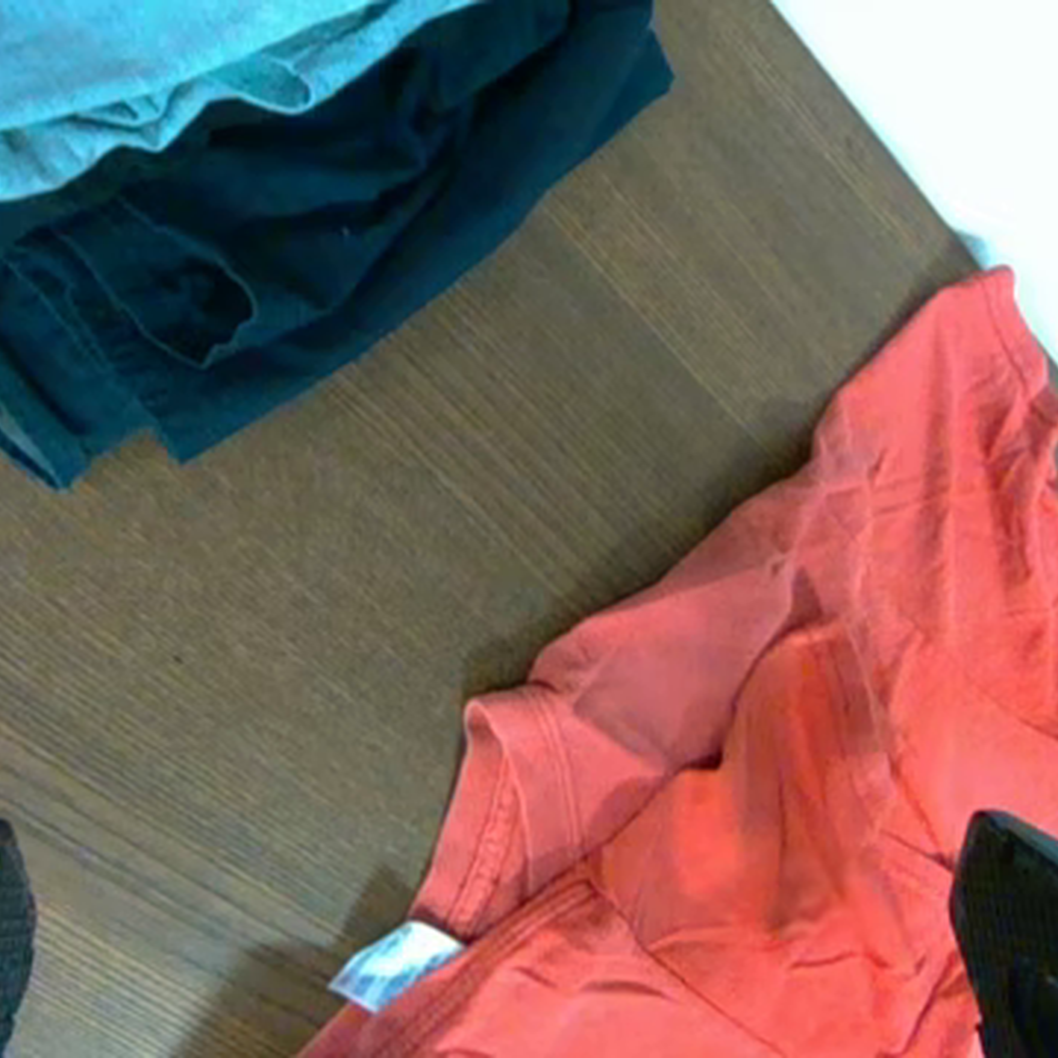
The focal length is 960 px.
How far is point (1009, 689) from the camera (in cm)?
43.4
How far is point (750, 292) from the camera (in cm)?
38.6
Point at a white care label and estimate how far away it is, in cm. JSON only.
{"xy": [415, 950], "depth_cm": 32.0}
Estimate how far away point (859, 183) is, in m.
0.409
